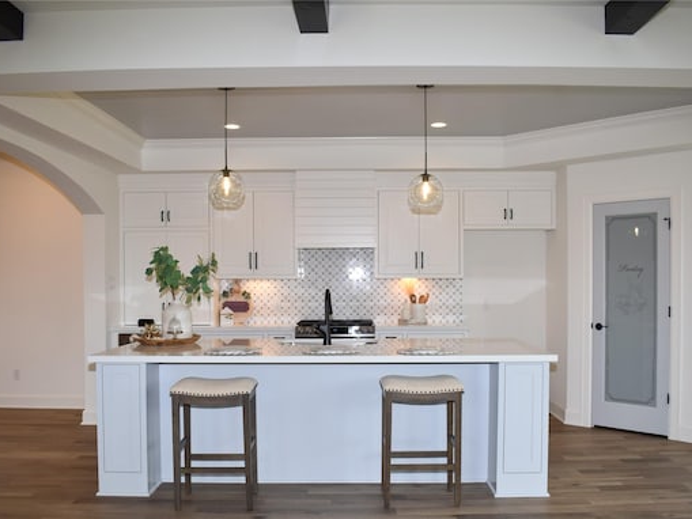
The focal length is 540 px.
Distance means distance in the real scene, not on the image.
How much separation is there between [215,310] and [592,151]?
13.2 ft

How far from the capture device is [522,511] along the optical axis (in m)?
3.27

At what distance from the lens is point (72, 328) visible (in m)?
5.91

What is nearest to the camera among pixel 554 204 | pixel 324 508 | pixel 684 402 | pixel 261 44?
pixel 261 44

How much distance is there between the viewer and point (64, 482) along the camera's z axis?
3.79m

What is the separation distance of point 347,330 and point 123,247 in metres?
2.50

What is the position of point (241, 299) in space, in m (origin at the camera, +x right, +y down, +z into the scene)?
(-1.13, 0.43, 5.88)

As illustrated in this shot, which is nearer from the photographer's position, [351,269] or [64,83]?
[64,83]

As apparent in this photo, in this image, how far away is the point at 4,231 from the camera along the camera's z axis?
5.98 metres

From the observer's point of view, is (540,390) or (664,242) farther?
(664,242)

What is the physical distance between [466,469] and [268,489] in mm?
1357

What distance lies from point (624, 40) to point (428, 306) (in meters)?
3.63

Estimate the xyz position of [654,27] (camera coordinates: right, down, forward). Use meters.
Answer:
(1.57, -1.18, 2.73)

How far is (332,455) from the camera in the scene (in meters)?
3.72

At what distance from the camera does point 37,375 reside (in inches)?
234

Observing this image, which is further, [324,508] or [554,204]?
[554,204]

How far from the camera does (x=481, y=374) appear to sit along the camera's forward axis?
372cm

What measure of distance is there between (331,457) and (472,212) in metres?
2.99

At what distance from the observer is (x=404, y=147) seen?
538cm

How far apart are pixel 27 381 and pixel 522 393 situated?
526cm

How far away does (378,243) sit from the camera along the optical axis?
562cm

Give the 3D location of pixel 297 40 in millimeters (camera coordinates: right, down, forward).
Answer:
(-246, -1106, 2735)

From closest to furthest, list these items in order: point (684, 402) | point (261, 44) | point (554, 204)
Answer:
point (261, 44)
point (684, 402)
point (554, 204)
